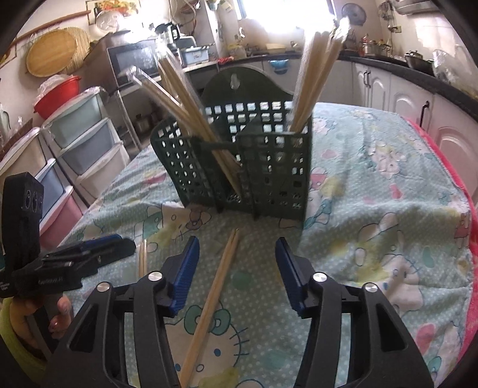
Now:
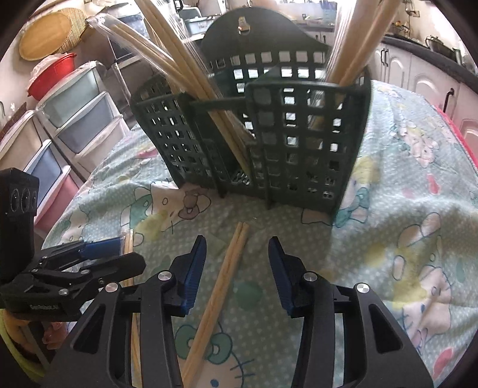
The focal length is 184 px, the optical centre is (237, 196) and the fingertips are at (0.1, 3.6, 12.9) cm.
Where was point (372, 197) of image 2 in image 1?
[335, 206]
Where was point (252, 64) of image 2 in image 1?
[241, 111]
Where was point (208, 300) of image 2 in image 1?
[211, 286]
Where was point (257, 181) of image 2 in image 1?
[245, 199]
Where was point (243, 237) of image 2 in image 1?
[236, 240]
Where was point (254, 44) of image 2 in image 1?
[242, 96]
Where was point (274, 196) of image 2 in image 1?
[258, 209]
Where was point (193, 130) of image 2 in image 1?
[200, 162]
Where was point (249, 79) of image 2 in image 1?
[238, 123]
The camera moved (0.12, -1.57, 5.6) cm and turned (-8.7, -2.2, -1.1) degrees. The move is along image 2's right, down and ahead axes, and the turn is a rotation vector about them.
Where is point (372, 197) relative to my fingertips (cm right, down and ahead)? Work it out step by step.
Same point in image 1: (335, 206)
Lens distortion: too large to triangulate
Depth by eye ≈ 12.8 cm
Right of the camera ≈ 11.8 cm
Down from the camera ≈ 0.1 cm
From the fingertips = (right, down, depth) − fingertips = (11.8, 0.1, 12.8) − (0.1, 3.6, 12.9) = (11.7, -3.5, -0.1) cm
Between the fingers? no
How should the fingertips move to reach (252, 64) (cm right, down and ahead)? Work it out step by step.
Same point in image 1: (241, 111)
Lens distortion: too large to triangulate
Depth by eye ≈ 13.0 cm
Right of the camera ≈ 1.3 cm
Down from the camera ≈ -11.6 cm
From the fingertips = (right, down, depth) − fingertips = (1.3, -11.6, 13.0) − (0.1, 3.6, 12.9) = (1.2, -15.2, 0.1) cm
Between the fingers? no
